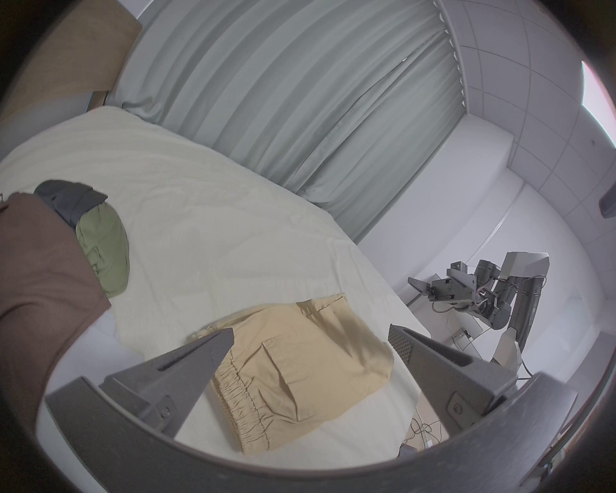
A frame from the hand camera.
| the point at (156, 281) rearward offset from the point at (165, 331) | 1.4 in |
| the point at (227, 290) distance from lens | 10.9 in |
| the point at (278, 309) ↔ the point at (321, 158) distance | 50.0 in |
